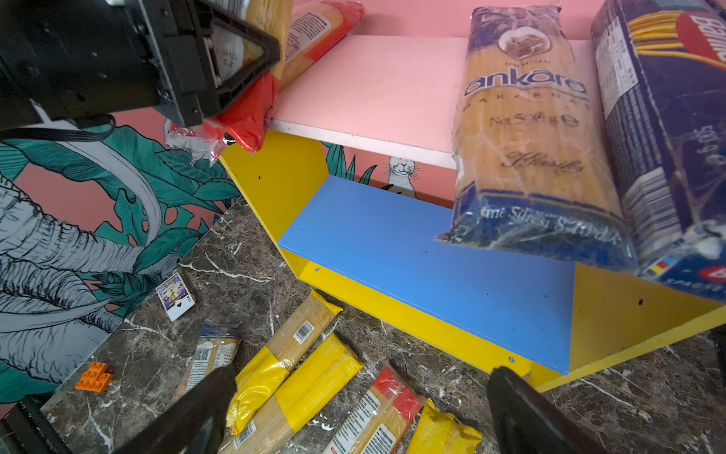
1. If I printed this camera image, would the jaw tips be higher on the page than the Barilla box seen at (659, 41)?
No.
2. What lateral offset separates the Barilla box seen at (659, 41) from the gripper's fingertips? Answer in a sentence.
The sideways correction needed to align the end effector with the Barilla box is 179 mm to the right.
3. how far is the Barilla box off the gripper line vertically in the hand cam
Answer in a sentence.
In the gripper's frame, the Barilla box sits relative to its pointing line, up or down, at 116 mm up.
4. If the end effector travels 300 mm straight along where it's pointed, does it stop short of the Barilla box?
no
